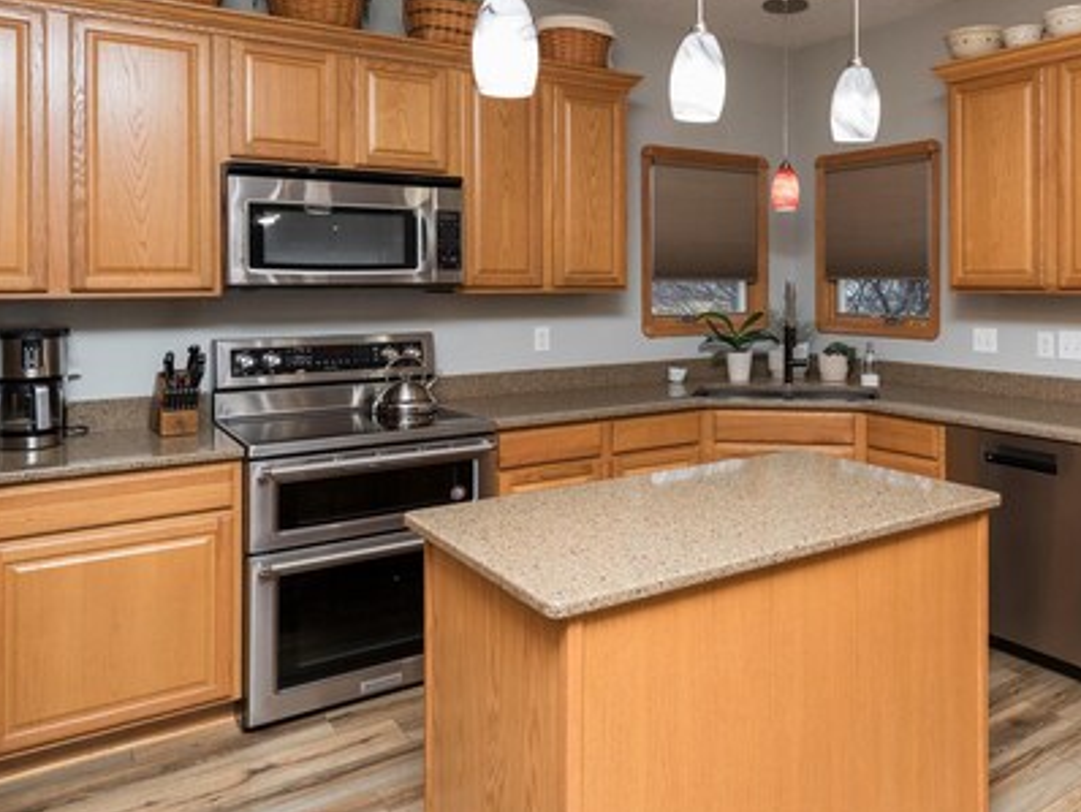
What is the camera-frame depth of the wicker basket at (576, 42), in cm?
397.9
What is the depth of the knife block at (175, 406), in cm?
323.6
